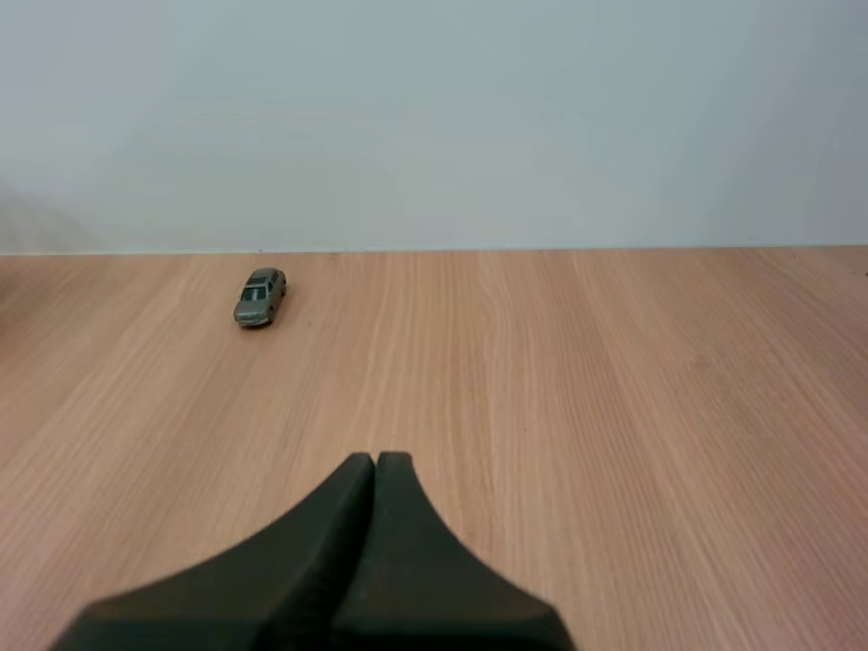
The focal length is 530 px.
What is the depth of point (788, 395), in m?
0.318
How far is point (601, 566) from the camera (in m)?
0.232
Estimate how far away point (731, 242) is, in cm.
48.0
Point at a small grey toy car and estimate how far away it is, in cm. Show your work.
Position in the image: (263, 292)
Opposite edges: (243, 290), (279, 305)
Apparent span = sqrt((279 - 243)^2 + (305 - 290)^2) = 39 px
True span ≈ 2.9 cm
Distance from the camera = focal length * true span / apparent span = 530 * 2.9 / 39 = 39.4 cm
